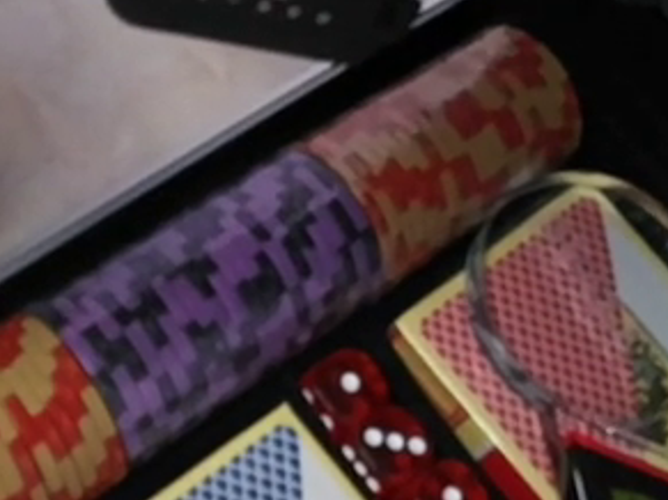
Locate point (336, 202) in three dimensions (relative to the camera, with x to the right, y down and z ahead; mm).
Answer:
(0, -10, 245)

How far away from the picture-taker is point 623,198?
28.0cm

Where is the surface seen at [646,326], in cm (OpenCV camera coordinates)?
(7.2, 1.7, 26.7)

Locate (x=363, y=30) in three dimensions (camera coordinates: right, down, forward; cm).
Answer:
(0.5, -3.6, 19.3)

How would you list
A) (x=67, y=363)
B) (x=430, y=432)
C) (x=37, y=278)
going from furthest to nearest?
(x=430, y=432)
(x=37, y=278)
(x=67, y=363)

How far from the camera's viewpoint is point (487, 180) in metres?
0.266

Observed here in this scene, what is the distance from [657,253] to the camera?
0.905 feet

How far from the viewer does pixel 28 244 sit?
0.234 meters

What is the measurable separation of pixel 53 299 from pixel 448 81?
10.5 centimetres

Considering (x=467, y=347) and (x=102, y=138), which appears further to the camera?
(x=102, y=138)

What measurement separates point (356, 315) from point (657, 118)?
0.091 metres

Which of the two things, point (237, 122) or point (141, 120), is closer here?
point (237, 122)

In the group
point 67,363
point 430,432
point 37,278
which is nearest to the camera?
point 67,363

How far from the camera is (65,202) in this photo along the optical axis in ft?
0.906

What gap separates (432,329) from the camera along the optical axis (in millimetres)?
259

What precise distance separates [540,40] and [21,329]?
0.150m

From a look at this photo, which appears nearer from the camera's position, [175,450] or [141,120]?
[175,450]

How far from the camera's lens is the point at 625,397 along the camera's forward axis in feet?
0.849

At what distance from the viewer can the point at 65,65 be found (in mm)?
293

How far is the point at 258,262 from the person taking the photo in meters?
0.234

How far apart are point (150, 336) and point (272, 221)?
0.120ft

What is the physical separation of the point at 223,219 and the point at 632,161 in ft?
0.350

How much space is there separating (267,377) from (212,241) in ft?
0.111
